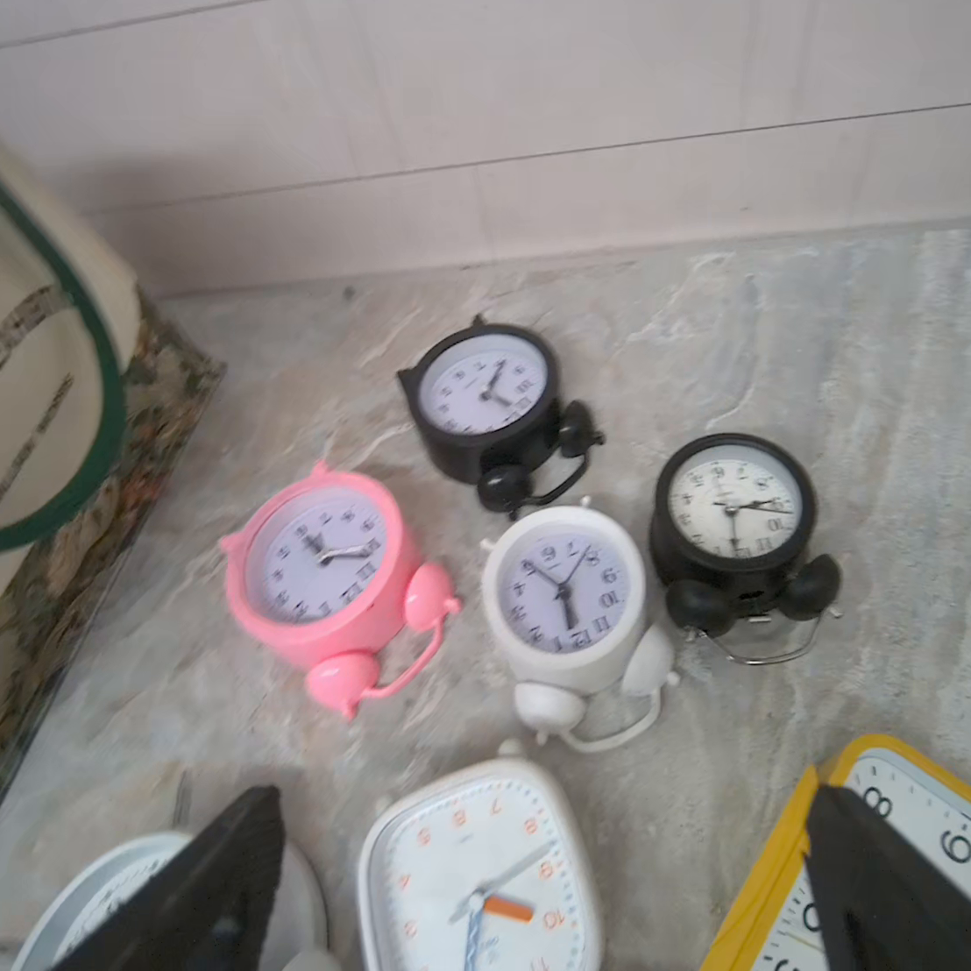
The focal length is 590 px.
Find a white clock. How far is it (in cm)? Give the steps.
Position in the image: (475, 863)
Endpoints: (359, 863), (587, 863)
Size in pixels = 587 − 359 = 228 px
Physical size ≈ 9.6 cm
Distance = focal length × physical size ÷ size in pixels = 590 × 9.6 ÷ 228 = 24.8 cm
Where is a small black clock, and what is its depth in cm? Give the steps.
Position in the image: (492, 421)
Endpoints: (433, 460), (558, 381)
Size in pixels = √((558 − 433)² + (460 − 381)²) = 148 px
Physical size ≈ 9.6 cm
Distance = focal length × physical size ÷ size in pixels = 590 × 9.6 ÷ 148 = 38.3 cm
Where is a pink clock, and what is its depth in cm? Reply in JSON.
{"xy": [329, 574], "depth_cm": 34.8}
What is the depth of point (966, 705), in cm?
28.6
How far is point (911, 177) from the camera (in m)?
0.465
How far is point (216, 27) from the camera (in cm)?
42.5
